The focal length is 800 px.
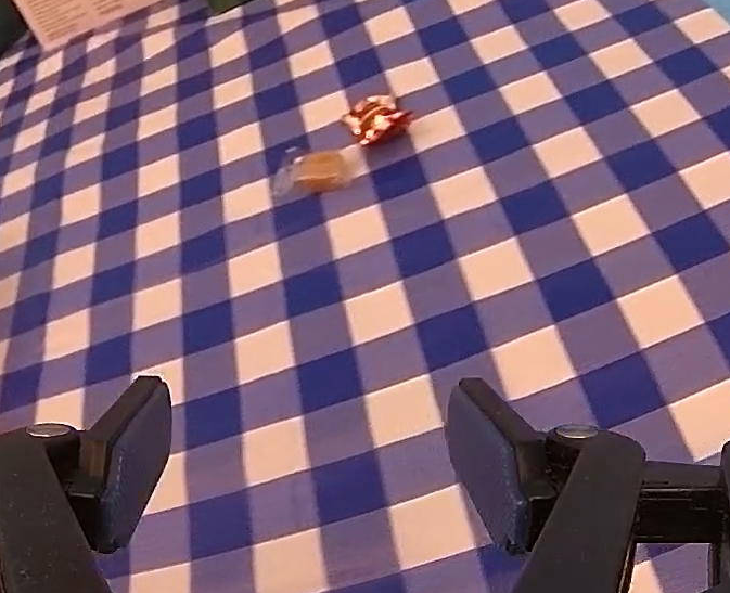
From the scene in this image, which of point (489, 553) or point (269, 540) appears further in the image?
point (269, 540)

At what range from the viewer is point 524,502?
9.6cm

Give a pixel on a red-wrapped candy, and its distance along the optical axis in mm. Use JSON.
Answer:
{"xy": [379, 120], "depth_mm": 433}

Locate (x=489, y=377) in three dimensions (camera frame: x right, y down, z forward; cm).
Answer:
(5.1, 3.4, 32.9)

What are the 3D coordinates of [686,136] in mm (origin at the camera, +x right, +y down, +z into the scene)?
(159, -75, 374)

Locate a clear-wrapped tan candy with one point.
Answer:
[317,170]

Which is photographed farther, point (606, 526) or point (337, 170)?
point (337, 170)

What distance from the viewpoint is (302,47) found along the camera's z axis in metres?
0.527

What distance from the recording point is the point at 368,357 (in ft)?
1.166

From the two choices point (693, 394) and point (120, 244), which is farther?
point (120, 244)

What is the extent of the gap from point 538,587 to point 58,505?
0.049 m

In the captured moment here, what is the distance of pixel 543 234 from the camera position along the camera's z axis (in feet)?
1.200

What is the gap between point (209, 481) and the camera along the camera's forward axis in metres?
0.338

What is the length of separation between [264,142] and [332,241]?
106 millimetres

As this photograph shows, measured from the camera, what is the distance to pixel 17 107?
2.041ft

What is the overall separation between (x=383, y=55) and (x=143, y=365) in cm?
24.4

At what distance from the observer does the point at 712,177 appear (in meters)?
0.352

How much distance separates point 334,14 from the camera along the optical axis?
1.747 feet

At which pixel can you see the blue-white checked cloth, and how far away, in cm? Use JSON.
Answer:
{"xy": [528, 232], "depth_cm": 37.0}

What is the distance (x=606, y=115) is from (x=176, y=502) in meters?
0.282
